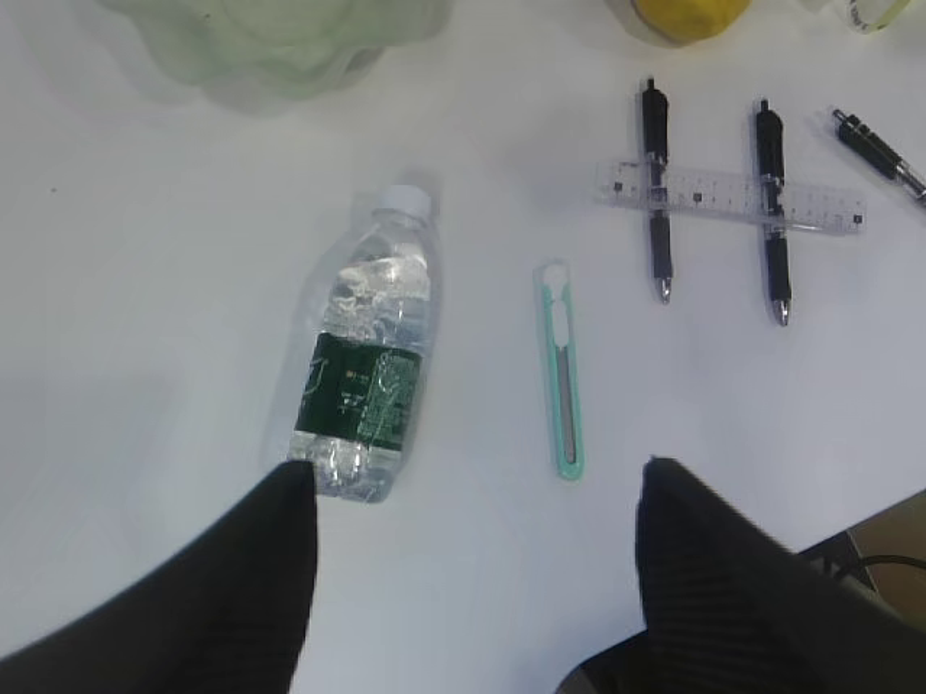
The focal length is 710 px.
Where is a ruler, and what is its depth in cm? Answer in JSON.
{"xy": [709, 194], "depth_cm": 44.6}
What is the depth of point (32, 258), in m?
0.441
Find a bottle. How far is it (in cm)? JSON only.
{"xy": [374, 339], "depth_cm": 37.9}
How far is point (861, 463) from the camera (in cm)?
42.8
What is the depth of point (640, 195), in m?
0.448
